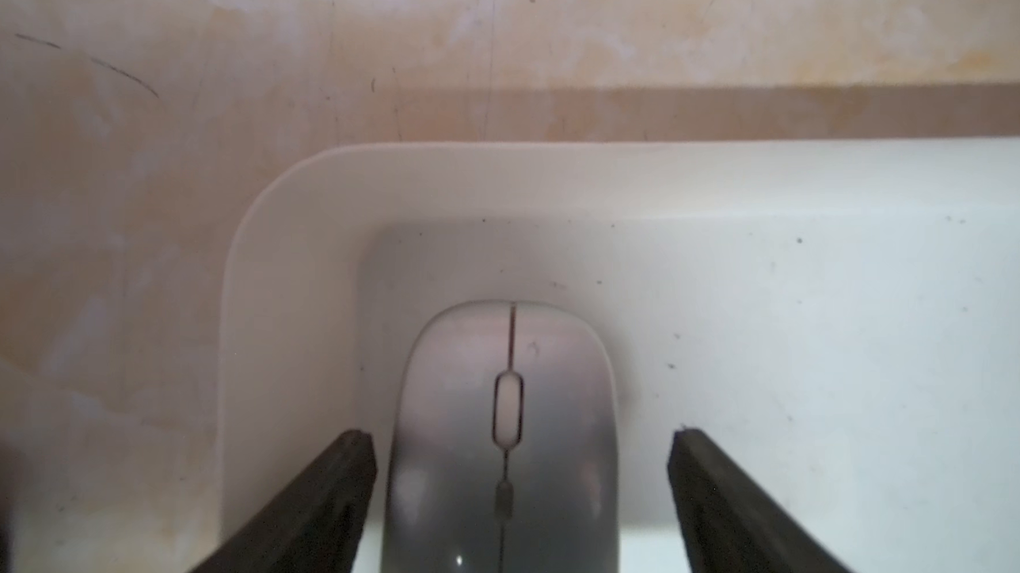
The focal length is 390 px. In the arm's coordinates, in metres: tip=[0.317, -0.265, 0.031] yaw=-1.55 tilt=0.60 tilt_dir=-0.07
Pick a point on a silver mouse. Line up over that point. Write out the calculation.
Silver mouse: pixel (498, 349)
Going straight down, the gripper lands at: (516, 453)
Offset right in the picture ≈ -0.004 m
Offset up in the picture ≈ 0.024 m
Picture right, in the arm's axes = (cos(yaw), sin(yaw)) = (cos(-1.55), sin(-1.55)) = (0.021, -1.000)
Picture up, in the arm's axes = (-sin(yaw), cos(yaw)) = (1.000, 0.021)
Move = offset right * picture right + offset up * picture up = -0.004 * (0.021, -1.000) + 0.024 * (1.000, 0.021) = (0.024, 0.005) m
New position = tip + move = (0.317, -0.265) + (0.024, 0.005) = (0.341, -0.260) m
Length of the move = sqrt(0.024^2 + 0.005^2) = 0.025 m
Lined up before moving (within 0.02 m)? 0.025 >= 0.02, so no
